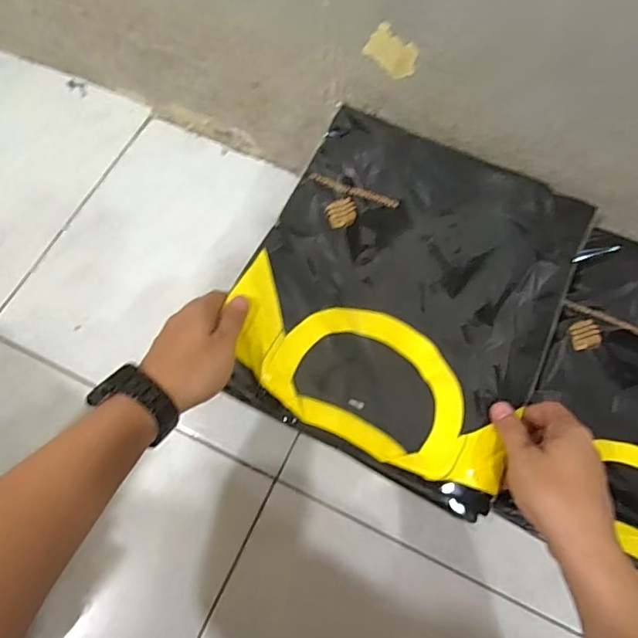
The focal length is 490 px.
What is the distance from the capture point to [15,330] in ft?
1.969

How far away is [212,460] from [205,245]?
0.278 meters

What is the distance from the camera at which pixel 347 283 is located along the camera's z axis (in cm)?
47.1

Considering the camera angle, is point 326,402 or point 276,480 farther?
point 276,480

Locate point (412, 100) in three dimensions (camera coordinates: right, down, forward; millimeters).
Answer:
(97, -225, 504)

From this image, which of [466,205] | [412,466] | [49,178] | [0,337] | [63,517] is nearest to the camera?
[63,517]

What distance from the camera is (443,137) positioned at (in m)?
0.522

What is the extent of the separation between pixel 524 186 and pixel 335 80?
231 mm

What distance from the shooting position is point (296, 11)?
48.3 centimetres

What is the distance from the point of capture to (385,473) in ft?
1.366

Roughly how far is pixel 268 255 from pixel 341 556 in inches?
12.34

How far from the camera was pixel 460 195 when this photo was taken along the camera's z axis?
0.486 meters

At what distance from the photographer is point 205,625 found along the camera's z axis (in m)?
0.484

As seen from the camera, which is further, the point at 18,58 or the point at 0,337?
the point at 18,58

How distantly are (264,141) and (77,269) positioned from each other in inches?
11.68

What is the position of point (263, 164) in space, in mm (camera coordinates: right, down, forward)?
(-78, -216, 687)

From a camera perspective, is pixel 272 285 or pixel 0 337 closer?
pixel 272 285

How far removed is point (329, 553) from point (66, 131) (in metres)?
0.668

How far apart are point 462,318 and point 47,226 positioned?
54.9cm

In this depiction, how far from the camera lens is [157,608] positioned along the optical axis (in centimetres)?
49.1

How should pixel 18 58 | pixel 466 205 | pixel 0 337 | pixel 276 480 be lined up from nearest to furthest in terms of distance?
pixel 466 205, pixel 276 480, pixel 0 337, pixel 18 58

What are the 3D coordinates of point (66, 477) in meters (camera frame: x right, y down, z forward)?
(-0.151, 0.095, 0.293)

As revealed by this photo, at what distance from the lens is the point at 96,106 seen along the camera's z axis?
2.392ft
